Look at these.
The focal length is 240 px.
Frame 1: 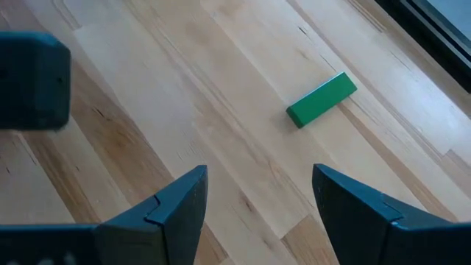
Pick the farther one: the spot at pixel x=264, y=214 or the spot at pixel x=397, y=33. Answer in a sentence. It would be the spot at pixel x=397, y=33.
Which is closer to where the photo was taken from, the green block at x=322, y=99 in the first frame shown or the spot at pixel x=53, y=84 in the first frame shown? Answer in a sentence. It's the spot at pixel x=53, y=84 in the first frame shown.
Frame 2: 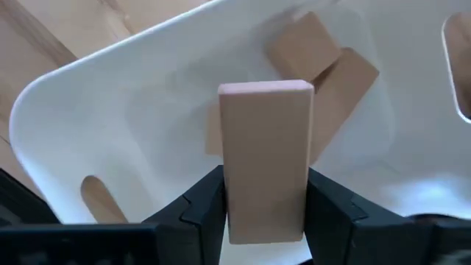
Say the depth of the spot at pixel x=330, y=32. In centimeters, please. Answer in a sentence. Its depth is about 16.7 centimetres.
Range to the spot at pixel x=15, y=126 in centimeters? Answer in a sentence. That's 7.9 centimetres.
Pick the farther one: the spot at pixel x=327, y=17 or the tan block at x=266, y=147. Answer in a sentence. The spot at pixel x=327, y=17 sits farther back.
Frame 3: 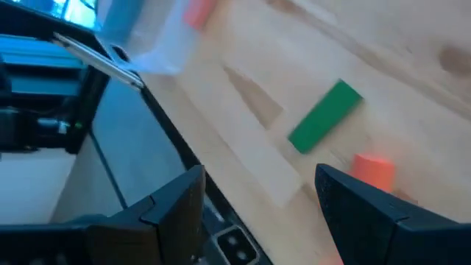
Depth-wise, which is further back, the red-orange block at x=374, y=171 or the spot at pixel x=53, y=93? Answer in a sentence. I'd go with the spot at pixel x=53, y=93.
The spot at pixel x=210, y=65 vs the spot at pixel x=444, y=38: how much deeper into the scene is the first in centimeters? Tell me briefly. Something like 14.4 centimetres.
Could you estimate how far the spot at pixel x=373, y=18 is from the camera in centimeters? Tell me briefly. 21.4 centimetres, roughly.
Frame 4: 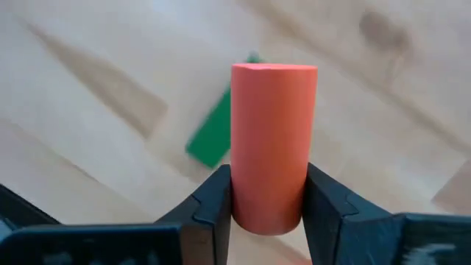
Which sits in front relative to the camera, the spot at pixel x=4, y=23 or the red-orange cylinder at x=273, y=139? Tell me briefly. Going with the red-orange cylinder at x=273, y=139.
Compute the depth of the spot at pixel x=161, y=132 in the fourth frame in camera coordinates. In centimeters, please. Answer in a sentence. I'd say 17.4 centimetres.
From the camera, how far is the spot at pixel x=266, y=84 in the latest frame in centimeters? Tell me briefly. Maybe 7.1 centimetres.
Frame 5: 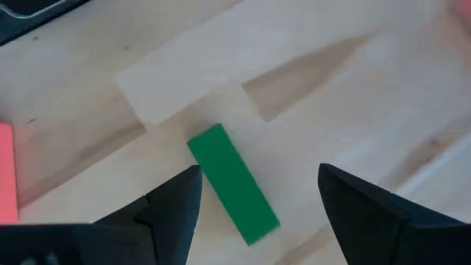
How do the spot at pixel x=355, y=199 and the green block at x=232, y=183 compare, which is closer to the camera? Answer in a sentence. The spot at pixel x=355, y=199 is the nearer one.
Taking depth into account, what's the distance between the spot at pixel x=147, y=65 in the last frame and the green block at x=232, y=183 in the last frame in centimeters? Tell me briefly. Roughly 9.6 centimetres.
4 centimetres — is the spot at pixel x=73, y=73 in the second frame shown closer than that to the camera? No
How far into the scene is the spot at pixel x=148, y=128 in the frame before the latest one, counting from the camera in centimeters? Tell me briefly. Approximately 17.4 centimetres.
